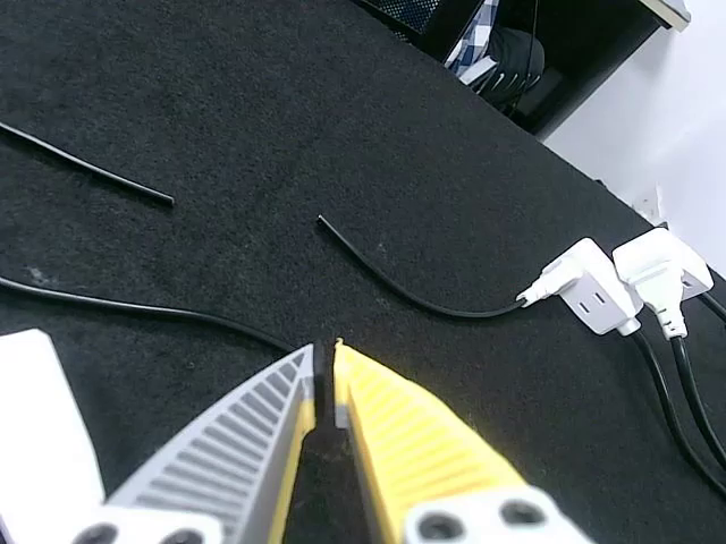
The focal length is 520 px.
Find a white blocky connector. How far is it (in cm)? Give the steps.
Location: (583, 277)
Edge pixels: (551, 263), (605, 332)
Apparent size = sqrt((605 - 551)**2 + (332 - 263)**2) = 88 px
True size ~ 4.9 cm
Depth = focal length * true size / apparent size = 520 * 4.9 / 88 = 29.0 cm
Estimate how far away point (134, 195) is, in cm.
20.1
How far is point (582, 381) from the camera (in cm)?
26.7
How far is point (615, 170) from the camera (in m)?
1.61
